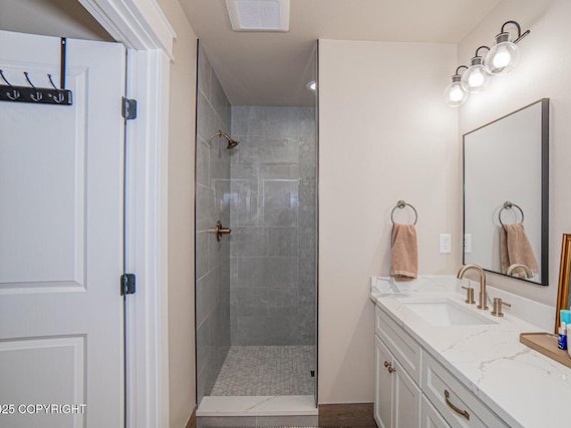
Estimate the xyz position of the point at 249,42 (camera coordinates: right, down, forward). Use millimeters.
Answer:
(-234, -1128, 1941)

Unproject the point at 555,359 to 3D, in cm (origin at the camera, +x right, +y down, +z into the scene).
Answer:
(93, 50, 97)

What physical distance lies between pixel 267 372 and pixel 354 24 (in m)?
2.71

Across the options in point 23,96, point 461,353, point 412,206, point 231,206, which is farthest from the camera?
point 231,206

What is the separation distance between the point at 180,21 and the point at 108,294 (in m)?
1.45

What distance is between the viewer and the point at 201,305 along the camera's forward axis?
207 centimetres

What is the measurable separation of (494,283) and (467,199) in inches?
20.4

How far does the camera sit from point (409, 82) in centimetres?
192

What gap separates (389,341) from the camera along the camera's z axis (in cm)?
158

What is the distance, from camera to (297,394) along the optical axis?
7.11ft

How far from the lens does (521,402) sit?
29.7 inches

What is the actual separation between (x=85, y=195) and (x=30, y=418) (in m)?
0.93

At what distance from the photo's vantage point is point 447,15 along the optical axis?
5.37 feet

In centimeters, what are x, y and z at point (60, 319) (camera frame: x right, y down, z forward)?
(-92, 43, 126)

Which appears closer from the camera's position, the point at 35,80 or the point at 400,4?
the point at 35,80

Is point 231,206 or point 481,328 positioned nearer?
point 481,328

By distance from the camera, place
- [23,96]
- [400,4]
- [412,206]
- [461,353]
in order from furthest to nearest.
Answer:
[412,206], [400,4], [23,96], [461,353]

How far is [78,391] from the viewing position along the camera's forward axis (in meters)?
1.28

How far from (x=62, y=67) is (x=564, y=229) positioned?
2.18 m

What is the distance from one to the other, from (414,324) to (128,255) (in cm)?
134

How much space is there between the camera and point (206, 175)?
221 cm

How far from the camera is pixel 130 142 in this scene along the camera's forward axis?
134cm

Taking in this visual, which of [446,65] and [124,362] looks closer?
[124,362]
